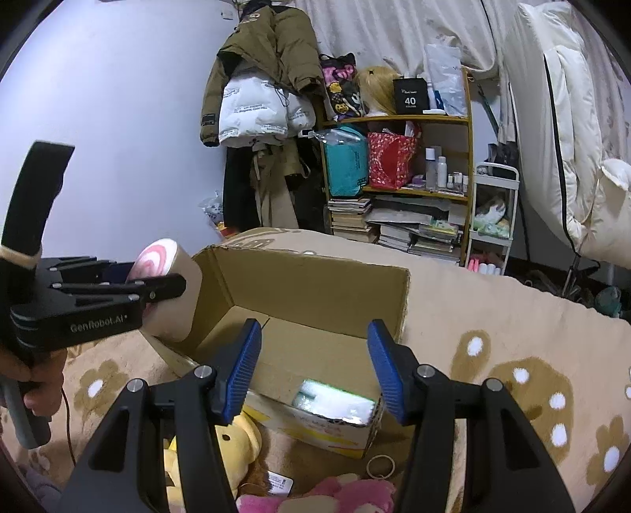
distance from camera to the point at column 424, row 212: 1.01 meters
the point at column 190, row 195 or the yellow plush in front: the yellow plush
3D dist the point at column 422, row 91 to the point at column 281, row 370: 1.05 meters
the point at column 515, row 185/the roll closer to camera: the roll
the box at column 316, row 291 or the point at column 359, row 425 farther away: the box at column 316, row 291
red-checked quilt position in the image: no red-checked quilt visible
